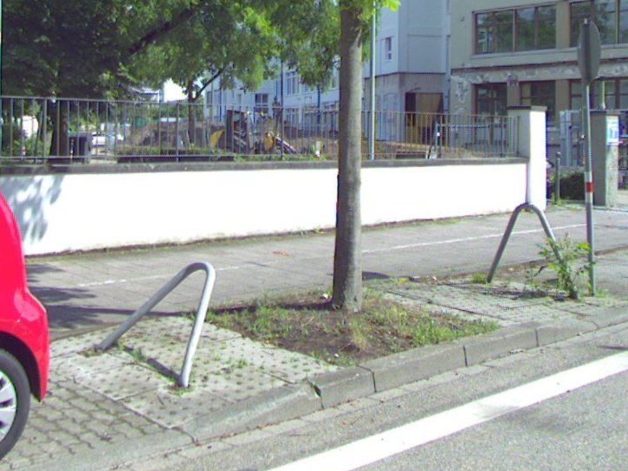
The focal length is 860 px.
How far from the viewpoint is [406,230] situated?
1303 centimetres

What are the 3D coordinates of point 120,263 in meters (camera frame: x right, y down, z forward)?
(-2.10, 0.31, 9.24)

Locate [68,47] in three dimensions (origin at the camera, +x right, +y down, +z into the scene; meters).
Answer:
(-5.49, -4.03, 18.49)

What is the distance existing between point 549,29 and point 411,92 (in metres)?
14.6

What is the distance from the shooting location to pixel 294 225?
40.2 feet

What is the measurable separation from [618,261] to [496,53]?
42337 mm

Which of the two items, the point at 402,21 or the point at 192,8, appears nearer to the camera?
the point at 192,8

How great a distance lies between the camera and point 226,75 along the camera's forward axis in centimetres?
2896

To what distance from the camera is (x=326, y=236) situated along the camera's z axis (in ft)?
39.5

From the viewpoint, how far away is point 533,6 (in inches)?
2028

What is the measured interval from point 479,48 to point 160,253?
150 feet

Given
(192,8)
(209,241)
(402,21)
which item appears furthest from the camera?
(402,21)

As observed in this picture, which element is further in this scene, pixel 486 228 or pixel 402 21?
pixel 402 21

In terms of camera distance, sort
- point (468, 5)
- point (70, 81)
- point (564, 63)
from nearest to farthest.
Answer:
1. point (70, 81)
2. point (564, 63)
3. point (468, 5)

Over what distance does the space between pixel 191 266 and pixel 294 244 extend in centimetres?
226

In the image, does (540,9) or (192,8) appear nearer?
(192,8)

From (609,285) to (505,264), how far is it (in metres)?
1.30

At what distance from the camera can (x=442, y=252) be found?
36.7 ft

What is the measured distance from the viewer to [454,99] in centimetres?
5404

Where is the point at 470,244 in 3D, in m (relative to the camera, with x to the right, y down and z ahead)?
(2.01, 0.09, 11.92)

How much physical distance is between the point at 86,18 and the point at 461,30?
1517 inches

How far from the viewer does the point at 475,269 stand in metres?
10.1

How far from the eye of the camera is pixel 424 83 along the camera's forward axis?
65.9 m
